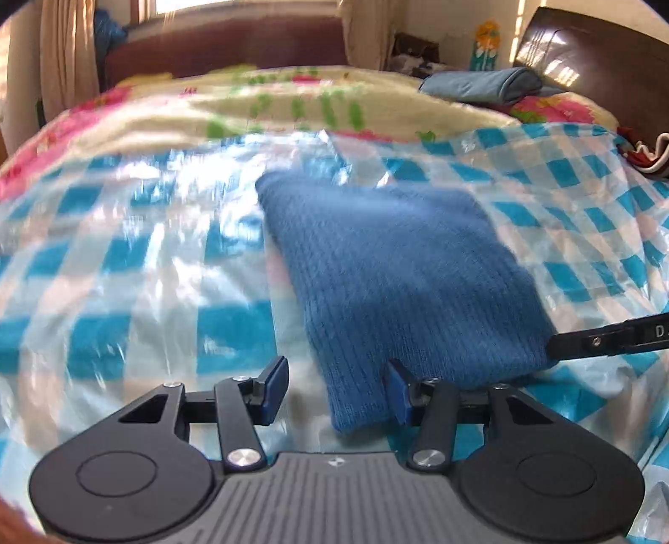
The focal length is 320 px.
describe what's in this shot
A dark two-fingered gripper faces a folded blue knit item lying on a blue and white checkered plastic sheet spread over a bed, with floral bedding behind it.
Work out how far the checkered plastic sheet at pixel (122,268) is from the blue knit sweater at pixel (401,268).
24.2 cm
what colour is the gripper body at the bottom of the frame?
black and dark grey
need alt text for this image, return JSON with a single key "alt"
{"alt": "Gripper in front of a folded blue knit item on a checkered plastic sheet covering a bed"}
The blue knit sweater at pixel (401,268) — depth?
19.7 cm
